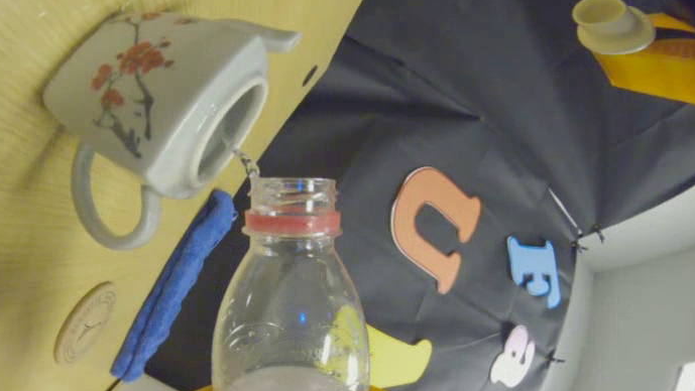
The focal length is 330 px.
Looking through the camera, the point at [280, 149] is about 0.74 metres away.
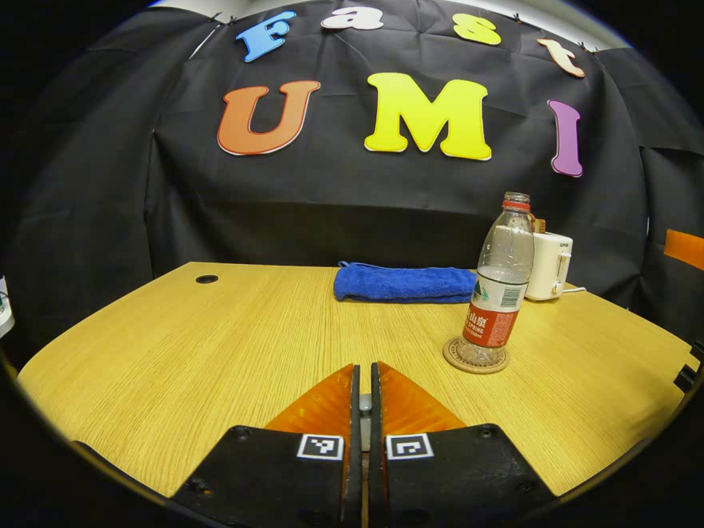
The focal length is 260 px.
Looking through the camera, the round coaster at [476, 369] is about 0.25 metres away.
